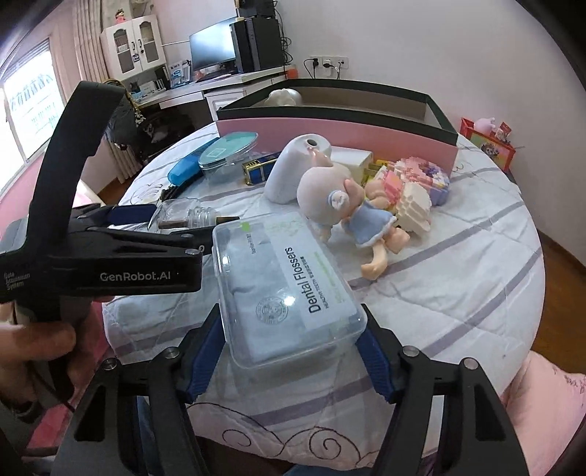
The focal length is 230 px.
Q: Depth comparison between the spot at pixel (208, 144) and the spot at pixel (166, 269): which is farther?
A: The spot at pixel (208, 144)
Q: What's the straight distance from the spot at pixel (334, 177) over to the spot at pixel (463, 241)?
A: 0.117 m
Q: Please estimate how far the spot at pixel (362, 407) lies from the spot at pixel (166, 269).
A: 0.112 m
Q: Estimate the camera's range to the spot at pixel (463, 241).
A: 0.139 m
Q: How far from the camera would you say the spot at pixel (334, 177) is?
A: 0.124 m
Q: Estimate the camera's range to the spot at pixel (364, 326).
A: 0.087 m
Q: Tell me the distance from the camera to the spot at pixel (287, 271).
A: 0.104 m
